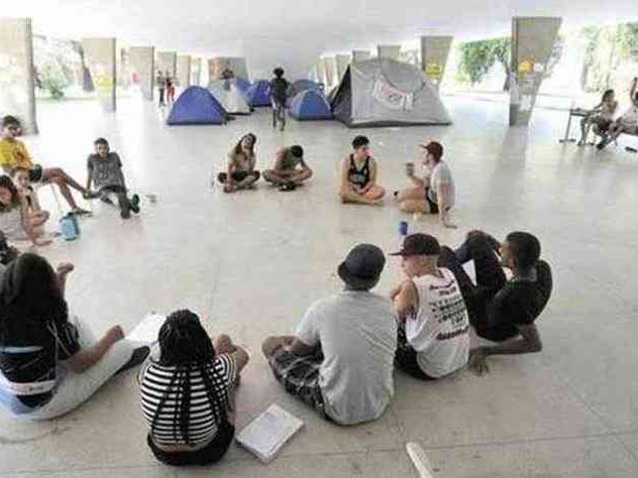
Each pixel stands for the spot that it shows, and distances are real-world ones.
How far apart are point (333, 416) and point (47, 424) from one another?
1.39 meters

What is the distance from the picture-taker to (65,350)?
2.07 meters

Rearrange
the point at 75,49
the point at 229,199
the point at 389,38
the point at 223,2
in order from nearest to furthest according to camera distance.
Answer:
the point at 229,199, the point at 223,2, the point at 389,38, the point at 75,49

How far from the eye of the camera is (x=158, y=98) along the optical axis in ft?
73.8

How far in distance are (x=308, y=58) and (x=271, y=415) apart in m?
21.8

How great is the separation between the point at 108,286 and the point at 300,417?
6.73 feet

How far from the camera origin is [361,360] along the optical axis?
204cm

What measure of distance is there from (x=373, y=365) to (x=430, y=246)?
2.19 feet

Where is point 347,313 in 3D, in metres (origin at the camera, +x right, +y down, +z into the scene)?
(0.12, 0.32, 2.02)

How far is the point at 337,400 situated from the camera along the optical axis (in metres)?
2.12

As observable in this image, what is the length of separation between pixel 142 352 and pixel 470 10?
10687mm

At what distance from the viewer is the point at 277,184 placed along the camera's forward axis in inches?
247

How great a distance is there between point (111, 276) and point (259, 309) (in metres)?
1.36

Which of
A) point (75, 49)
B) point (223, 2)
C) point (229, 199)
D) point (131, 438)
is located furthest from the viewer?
point (75, 49)

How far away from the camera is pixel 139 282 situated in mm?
3563

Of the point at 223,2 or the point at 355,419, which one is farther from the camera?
the point at 223,2

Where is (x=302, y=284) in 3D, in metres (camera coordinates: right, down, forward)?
(-0.14, 0.36, 3.61)

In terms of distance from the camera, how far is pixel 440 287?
2.34 metres

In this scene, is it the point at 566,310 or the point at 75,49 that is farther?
the point at 75,49

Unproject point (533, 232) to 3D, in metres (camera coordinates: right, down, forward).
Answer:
(2.18, -0.07, 4.84)

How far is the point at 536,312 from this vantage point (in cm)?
267

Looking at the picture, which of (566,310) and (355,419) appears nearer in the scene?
(355,419)

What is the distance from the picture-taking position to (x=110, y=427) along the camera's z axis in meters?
2.14
